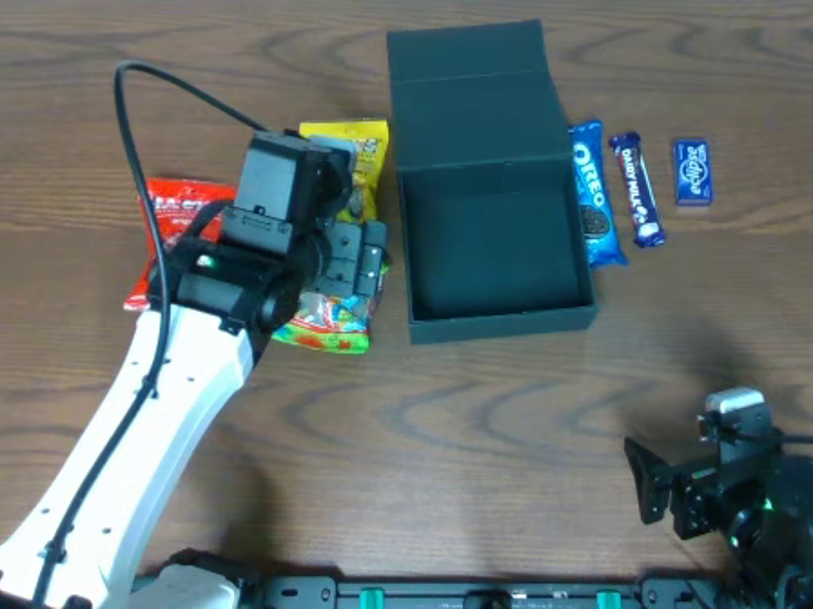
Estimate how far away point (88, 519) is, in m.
0.422
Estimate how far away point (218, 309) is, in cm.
50.3
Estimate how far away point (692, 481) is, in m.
0.704
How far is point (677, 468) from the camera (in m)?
0.716
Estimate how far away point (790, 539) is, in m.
0.610
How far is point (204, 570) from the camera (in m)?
0.679
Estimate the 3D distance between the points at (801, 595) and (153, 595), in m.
0.469
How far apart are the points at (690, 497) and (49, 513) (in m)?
0.499
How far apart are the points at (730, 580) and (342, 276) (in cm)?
42.8
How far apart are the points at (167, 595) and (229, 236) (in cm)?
26.3
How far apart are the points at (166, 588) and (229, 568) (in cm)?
9.3
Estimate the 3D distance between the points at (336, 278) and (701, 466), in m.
0.353
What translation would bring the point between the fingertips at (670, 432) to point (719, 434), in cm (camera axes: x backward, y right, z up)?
-0.4, 4.9, -0.3
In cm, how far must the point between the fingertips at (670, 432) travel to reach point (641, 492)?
7.7
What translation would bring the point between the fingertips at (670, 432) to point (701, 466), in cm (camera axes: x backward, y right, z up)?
9.2, 0.3, -1.3
